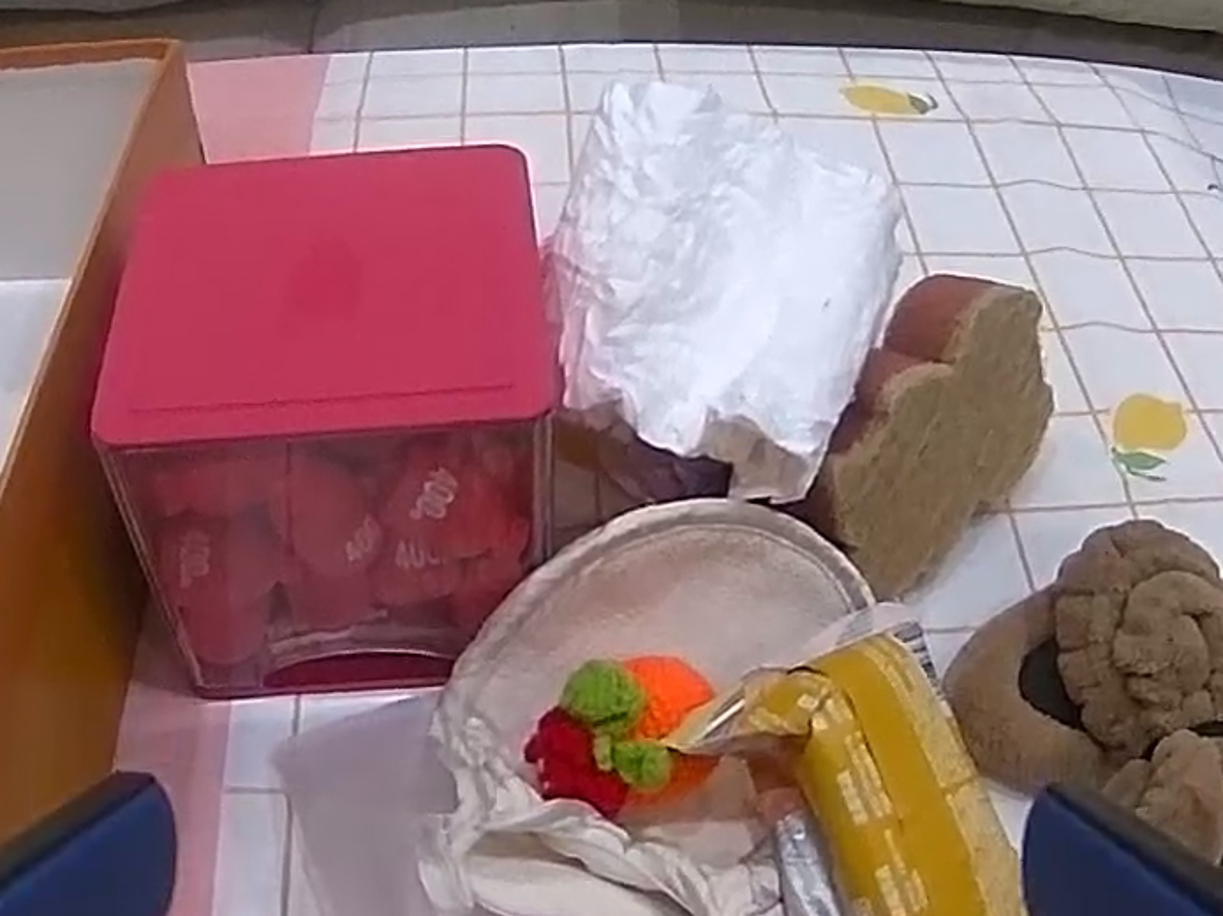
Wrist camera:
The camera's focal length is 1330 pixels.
Hauling the plush dog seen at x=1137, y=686 over to the pink lid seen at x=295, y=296, which side of the plush dog is the trailing side, left or right?
right
If the column index for the pink lid were accidentally copied from the plush dog, would it be too large or too small, with columns numbered left to right?
too large
